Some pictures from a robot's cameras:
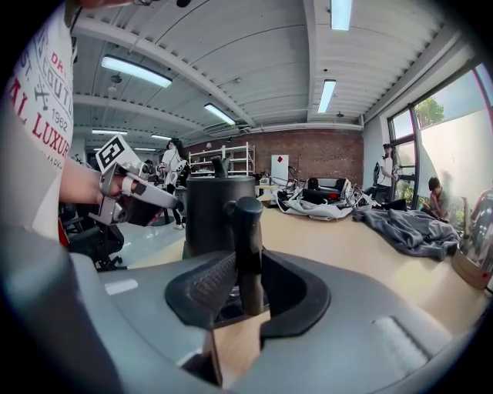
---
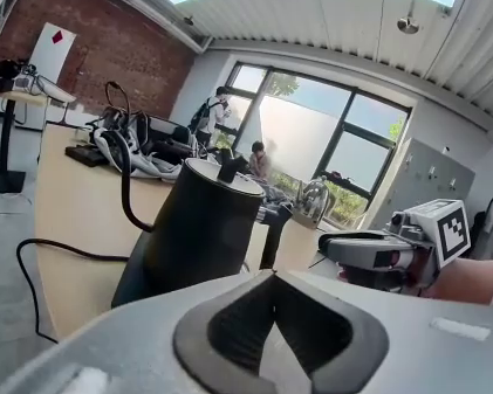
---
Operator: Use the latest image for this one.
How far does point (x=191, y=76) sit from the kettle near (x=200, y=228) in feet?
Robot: About 15.0 feet
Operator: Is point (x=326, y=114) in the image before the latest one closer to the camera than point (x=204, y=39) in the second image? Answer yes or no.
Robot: Yes
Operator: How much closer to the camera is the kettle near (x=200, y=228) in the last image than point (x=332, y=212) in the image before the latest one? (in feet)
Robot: 0.7 feet
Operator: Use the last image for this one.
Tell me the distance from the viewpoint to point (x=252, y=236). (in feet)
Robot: About 1.5 feet
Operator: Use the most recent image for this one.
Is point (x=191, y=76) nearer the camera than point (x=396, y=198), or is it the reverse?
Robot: Point (x=396, y=198)
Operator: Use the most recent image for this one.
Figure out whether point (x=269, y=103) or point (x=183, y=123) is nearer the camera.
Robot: Point (x=269, y=103)
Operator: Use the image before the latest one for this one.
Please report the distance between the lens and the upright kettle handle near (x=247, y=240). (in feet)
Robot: About 0.3 feet
